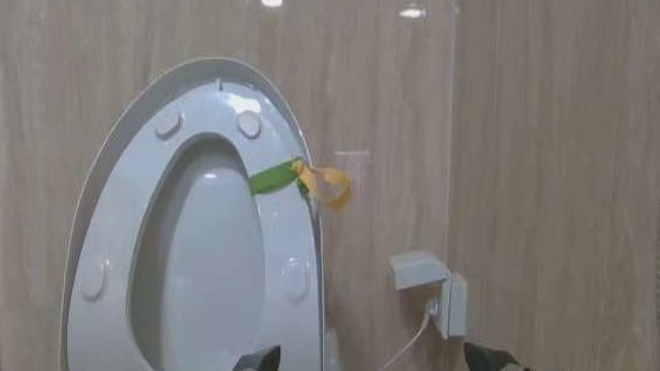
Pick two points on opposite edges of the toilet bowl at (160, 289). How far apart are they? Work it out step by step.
True span: about 38.9 cm
Edge pixels: (66, 270), (322, 322)
Span in pixels = sqrt((322 - 66)^2 + (322 - 270)^2) = 261 px
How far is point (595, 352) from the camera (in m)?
0.436
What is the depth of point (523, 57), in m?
0.611
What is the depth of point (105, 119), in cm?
90.6
